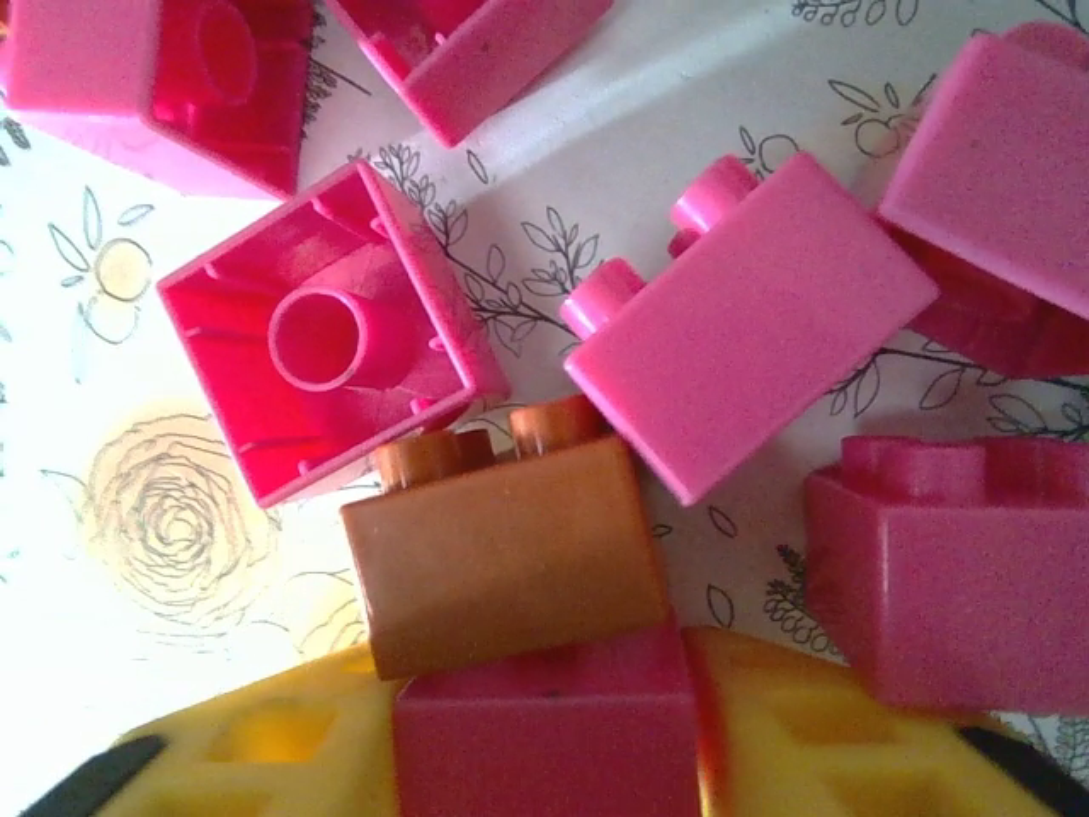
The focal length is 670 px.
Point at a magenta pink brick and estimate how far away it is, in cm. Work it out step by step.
Position in the image: (946, 586)
Edge pixels: (946, 443), (946, 707)
Apparent size = 707 - 443 = 264 px
Physical size ≈ 2.5 cm
Distance = focal length × physical size / apparent size = 670 × 2.5 / 264 = 6.3 cm
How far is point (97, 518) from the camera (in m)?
0.111
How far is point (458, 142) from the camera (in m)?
0.094
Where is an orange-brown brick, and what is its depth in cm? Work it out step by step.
Position in the image: (489, 560)
Edge pixels: (357, 570), (642, 505)
Apparent size = √((642 - 357)² + (570 - 505)²) = 292 px
Physical size ≈ 3.1 cm
Distance = focal length × physical size / apparent size = 670 × 3.1 / 292 = 7.1 cm
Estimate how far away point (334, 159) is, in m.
0.104
